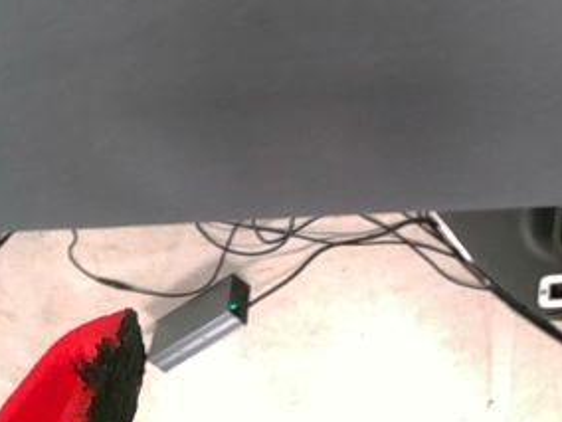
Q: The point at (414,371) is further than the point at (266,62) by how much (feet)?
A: 4.6 feet behind.
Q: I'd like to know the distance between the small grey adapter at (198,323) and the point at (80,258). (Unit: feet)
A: Somewhere around 0.8 feet.
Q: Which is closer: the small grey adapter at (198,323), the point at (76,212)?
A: Should be the point at (76,212).
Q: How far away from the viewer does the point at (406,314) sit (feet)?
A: That's 4.9 feet.
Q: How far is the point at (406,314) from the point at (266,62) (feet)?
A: About 4.4 feet, straight-line.
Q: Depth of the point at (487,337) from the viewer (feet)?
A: The point at (487,337) sits about 5.0 feet away.
